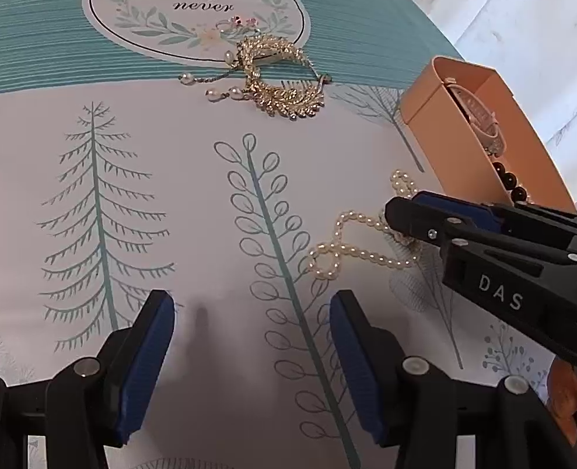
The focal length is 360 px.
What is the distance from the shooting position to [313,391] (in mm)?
158

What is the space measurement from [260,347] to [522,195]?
254 mm

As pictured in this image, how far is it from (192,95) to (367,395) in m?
0.190

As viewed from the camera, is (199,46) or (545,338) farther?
(199,46)

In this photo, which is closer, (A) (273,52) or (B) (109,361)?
(B) (109,361)

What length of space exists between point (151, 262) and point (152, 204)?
0.099 ft

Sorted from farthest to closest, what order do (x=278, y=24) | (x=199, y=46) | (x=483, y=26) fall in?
(x=483, y=26)
(x=278, y=24)
(x=199, y=46)

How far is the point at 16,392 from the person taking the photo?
65mm

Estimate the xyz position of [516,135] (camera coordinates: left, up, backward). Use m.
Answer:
(-0.227, 0.090, -0.292)

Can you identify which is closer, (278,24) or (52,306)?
(52,306)

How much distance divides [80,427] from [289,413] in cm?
11.1

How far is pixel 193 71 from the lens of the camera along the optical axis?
211mm

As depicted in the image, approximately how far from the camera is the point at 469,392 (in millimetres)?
76

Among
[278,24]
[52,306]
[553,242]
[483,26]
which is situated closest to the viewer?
[52,306]

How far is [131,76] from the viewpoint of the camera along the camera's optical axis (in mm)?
192

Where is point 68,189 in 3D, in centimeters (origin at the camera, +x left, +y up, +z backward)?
(10.7, 2.0, -15.1)

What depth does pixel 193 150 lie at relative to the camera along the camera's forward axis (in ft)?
0.612

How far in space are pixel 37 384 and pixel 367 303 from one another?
15.8 centimetres

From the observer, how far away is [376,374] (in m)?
0.082

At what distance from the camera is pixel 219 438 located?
0.441 feet

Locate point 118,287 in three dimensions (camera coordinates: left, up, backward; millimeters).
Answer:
(74, -25, -144)

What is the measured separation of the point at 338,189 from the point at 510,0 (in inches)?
17.88

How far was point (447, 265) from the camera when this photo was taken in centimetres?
12.7
